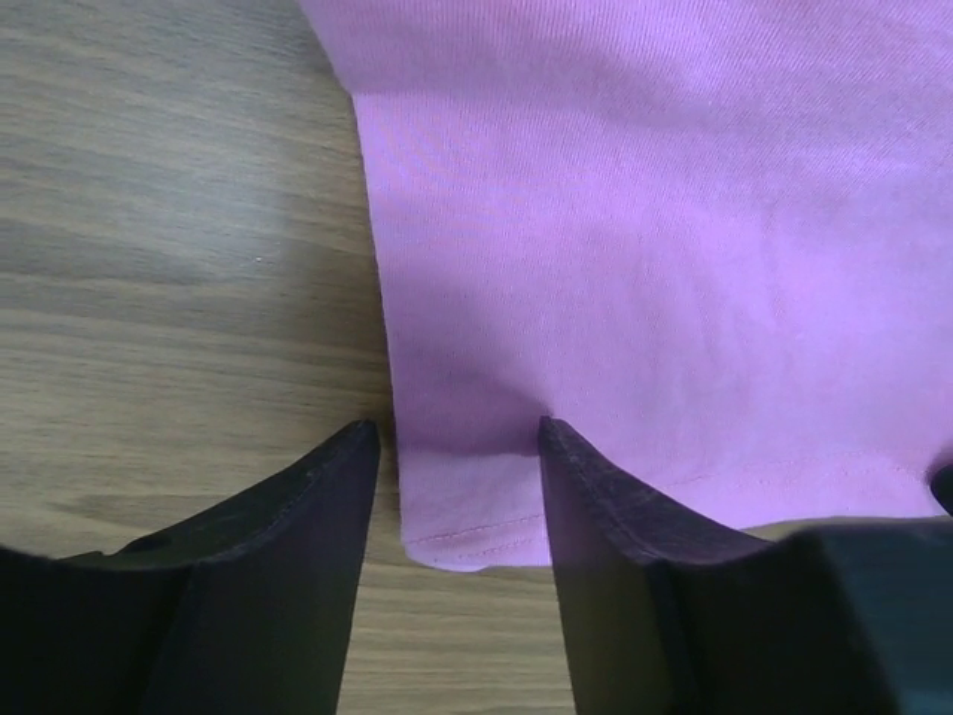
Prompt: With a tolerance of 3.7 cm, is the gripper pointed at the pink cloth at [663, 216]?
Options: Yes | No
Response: No

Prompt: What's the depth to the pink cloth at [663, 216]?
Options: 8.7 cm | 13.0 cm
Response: 13.0 cm

